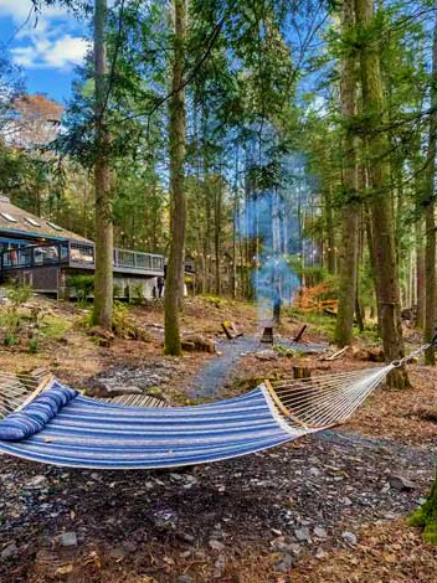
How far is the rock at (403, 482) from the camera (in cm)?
220.8
